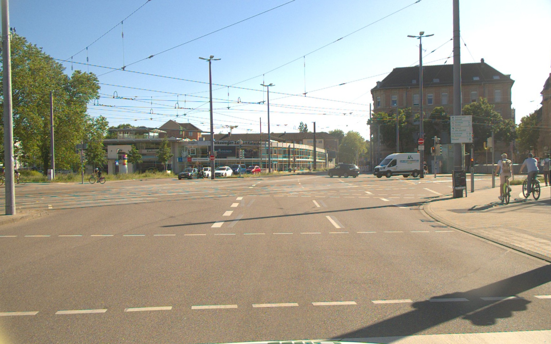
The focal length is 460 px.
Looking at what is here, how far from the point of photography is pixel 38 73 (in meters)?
69.8

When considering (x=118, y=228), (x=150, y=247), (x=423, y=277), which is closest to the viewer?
(x=423, y=277)

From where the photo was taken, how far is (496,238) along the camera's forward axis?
10.3 metres

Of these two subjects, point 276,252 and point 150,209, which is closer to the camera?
point 276,252

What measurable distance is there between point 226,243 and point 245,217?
16.8ft

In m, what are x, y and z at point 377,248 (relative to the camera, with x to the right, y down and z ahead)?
(1.93, 1.49, 9.18)

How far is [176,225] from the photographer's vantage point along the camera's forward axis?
41.2 feet

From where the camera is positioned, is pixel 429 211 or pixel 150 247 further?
pixel 429 211

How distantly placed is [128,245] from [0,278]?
3.03 metres

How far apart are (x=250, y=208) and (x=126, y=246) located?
8466 mm

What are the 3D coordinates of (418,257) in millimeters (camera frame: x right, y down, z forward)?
(2439, 1484, 8154)

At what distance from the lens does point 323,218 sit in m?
14.4

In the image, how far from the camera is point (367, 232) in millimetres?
11311

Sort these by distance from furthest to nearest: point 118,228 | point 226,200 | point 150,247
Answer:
point 226,200 → point 118,228 → point 150,247

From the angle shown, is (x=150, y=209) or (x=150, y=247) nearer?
(x=150, y=247)

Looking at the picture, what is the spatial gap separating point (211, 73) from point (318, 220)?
44293 millimetres

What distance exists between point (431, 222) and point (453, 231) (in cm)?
203

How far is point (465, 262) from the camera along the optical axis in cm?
775

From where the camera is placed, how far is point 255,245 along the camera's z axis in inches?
365

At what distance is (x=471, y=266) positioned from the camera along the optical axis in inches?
292

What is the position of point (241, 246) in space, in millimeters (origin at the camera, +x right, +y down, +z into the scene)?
(-761, 1461, 9197)

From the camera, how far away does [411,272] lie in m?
6.92

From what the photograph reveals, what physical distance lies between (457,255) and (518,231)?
3749mm
